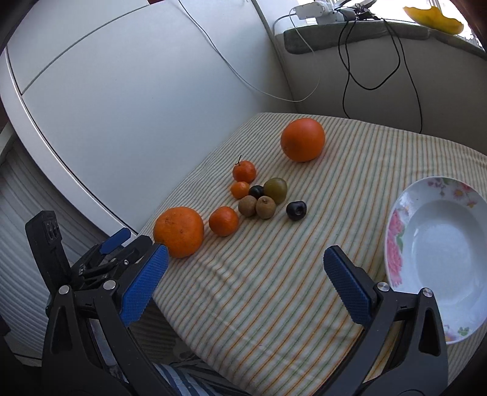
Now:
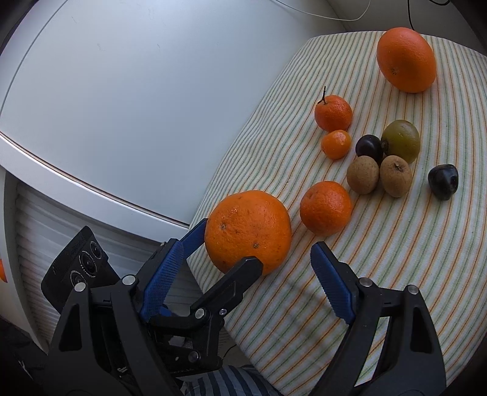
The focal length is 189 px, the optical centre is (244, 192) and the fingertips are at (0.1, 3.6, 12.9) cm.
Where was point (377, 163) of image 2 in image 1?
[256, 199]
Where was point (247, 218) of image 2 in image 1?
[180, 217]
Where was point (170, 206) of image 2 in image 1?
[126, 212]
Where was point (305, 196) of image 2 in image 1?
[212, 213]
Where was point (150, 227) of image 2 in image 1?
[103, 220]
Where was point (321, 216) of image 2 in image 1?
[218, 221]
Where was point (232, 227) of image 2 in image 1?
[171, 221]
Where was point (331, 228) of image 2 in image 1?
[222, 229]
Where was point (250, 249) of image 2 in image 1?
[178, 233]
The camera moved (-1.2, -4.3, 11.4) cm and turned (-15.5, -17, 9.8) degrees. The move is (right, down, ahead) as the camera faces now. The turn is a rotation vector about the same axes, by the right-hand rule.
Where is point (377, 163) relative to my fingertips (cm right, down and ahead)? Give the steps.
Match in image 1: (256, 199)
Lens distortion: too large to triangulate
Depth ≈ 11.1 cm
Right of the camera ≈ 9.7 cm
Down from the camera ≈ -2.1 cm
From the fingertips = (right, down, depth) - fingertips = (9.7, -2.1, 11.1) - (0.1, 3.6, 12.9) = (9.6, -5.7, -1.8) cm
Between the fingers? no
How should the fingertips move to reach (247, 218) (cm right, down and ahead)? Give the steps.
Match in image 1: (180, 217)
Lens distortion: small
Corrected for the turn = (180, 217) rotated by (15.5, 17, -9.8) degrees = (239, 171)
Parallax in y = 171 - 218 = -47 px
Pixels from centre = 171 - 192 = -21 px
Depth = (focal length × move down - pixels from centre × move ahead) / parallax = (189 × (-4.3) - (-21) × 11.4) / (-47) = (-812.7 - (-239.4)) / (-47) = -573.3 / (-47) = 12.2 cm
Right of the camera = (x - centre x) × depth / focal length = (247 - 244) × 12.2 / 189 = 0.2 cm
Down from the camera = (y - centre y) × depth / focal length = (218 - 192) × 12.2 / 189 = 1.7 cm
From the fingertips = (right, down, depth) - fingertips = (0.2, 1.7, 12.2) - (0.1, 3.6, 12.9) = (0.1, -1.9, -0.7) cm
Between the fingers? no
